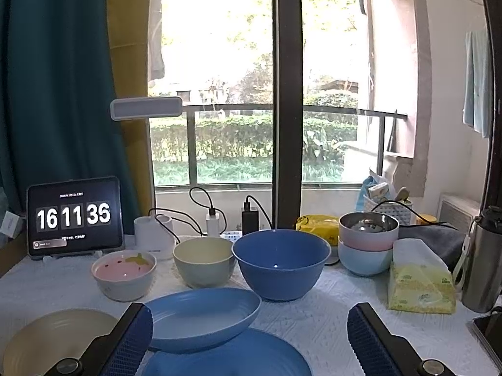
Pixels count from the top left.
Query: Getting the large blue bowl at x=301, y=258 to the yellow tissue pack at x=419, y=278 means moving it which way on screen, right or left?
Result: right
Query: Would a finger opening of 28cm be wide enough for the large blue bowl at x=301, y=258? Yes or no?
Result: yes
